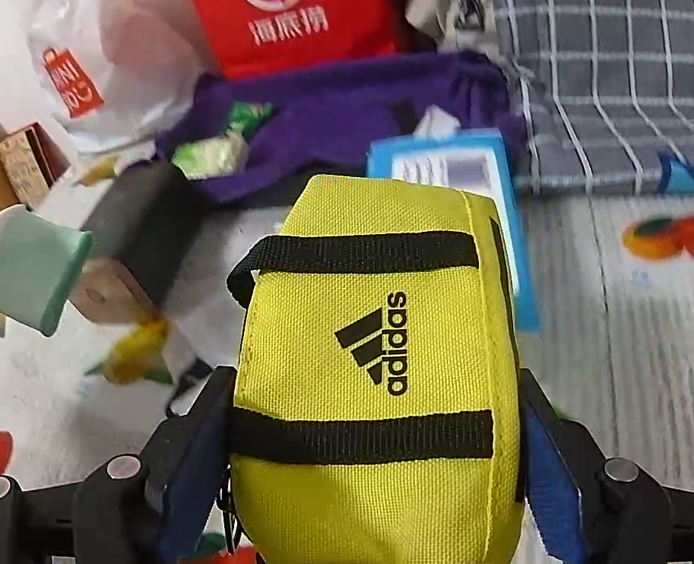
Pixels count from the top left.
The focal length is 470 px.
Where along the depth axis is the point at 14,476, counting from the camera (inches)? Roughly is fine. About 10 inches
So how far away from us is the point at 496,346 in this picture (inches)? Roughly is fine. About 4 inches
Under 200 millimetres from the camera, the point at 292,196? No
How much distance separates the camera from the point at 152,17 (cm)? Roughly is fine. About 49 centimetres
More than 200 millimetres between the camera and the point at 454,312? No
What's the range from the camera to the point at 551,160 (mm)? About 304 millimetres
